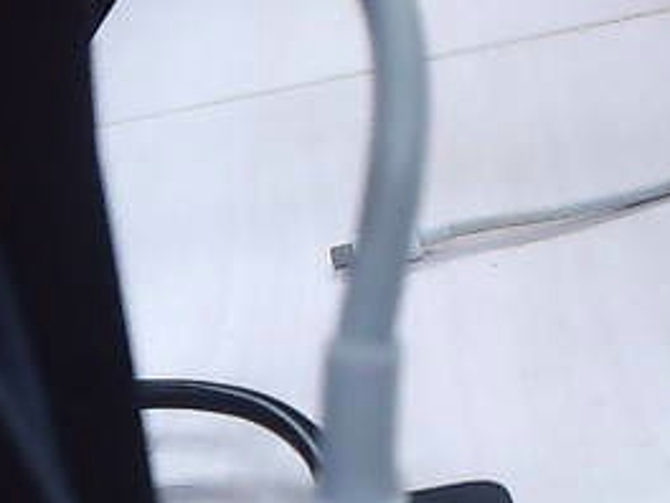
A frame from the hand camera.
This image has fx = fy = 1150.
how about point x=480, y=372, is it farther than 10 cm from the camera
yes

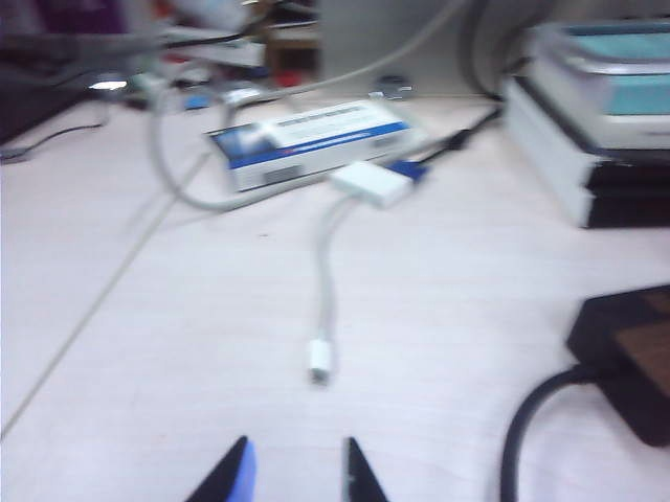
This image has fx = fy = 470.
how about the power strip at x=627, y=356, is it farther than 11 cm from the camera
yes

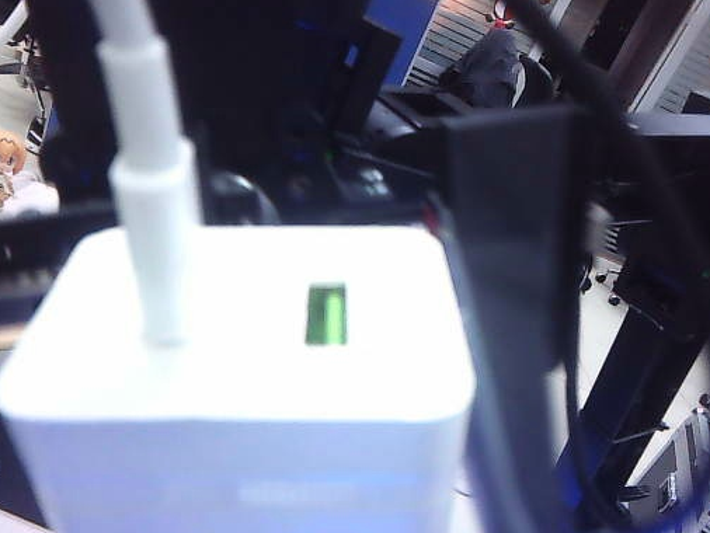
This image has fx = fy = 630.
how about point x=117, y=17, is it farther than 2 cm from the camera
yes

